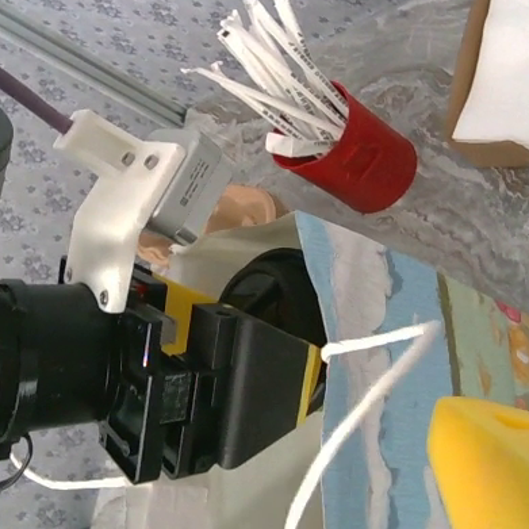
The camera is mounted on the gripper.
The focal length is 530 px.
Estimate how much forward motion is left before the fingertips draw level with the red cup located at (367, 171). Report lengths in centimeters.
around 39.9 centimeters
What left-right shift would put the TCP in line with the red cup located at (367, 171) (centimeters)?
right by 15.8 centimeters
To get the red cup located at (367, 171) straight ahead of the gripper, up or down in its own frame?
down
